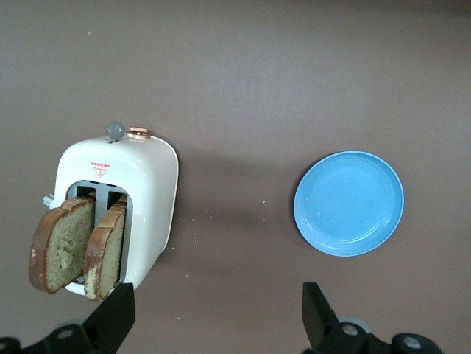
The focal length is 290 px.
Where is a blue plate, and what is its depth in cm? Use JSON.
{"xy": [349, 199], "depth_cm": 52.9}
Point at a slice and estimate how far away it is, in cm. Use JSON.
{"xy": [62, 232], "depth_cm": 32.8}
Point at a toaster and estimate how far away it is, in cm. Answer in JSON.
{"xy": [133, 164], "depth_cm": 36.1}
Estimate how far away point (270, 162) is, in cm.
52.1
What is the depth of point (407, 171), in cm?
52.4
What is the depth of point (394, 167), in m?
0.523
